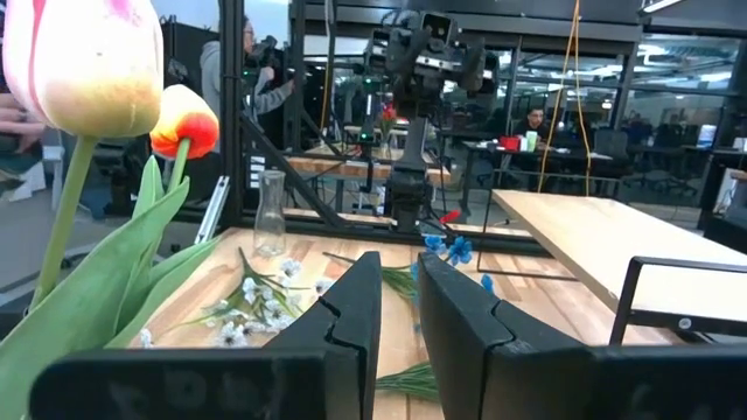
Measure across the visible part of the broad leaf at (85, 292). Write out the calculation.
Physical size ≈ 2.3 cm
Endpoints: (69, 277), (114, 321)
Apparent size = √((114 - 69)² + (321 - 277)²) = 63 px
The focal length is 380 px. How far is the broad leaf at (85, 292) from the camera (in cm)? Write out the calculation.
Distance from the camera = focal length × physical size / apparent size = 380 × 2.3 / 63 = 13.9 cm
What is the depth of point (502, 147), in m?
4.13
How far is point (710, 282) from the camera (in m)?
0.24
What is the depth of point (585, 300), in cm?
58.7
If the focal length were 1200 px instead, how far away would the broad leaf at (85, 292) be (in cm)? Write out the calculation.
Distance from the camera = focal length × physical size / apparent size = 1200 × 2.3 / 63 = 43.8 cm
